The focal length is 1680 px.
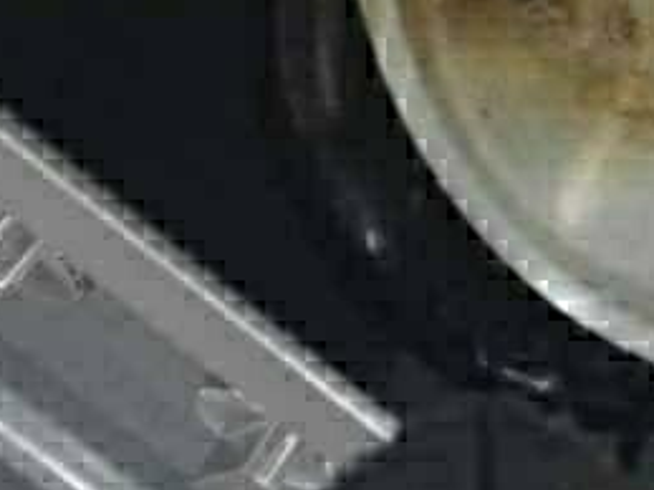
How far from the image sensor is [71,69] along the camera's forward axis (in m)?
0.427

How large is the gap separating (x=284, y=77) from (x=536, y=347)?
0.099 meters

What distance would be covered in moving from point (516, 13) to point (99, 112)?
11.8 cm

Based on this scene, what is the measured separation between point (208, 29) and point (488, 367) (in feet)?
0.378

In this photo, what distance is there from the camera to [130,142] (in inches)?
16.84

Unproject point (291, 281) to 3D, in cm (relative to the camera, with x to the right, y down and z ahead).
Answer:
(-0.9, 1.0, 43.5)

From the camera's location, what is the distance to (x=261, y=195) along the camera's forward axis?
1.434 ft

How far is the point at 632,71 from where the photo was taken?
0.478 metres

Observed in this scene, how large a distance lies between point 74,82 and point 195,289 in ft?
0.203

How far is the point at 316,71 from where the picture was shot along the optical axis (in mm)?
448

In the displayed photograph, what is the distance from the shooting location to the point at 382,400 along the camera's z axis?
1.433 ft

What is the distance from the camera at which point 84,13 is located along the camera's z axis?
0.431 m

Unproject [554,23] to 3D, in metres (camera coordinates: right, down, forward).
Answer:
(0.064, -0.062, 0.469)

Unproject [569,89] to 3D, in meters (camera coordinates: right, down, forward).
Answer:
(0.068, -0.044, 0.468)

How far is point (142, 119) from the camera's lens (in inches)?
16.91

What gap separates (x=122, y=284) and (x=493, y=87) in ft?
0.379

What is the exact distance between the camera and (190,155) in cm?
43.2

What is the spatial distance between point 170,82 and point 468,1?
0.084 metres
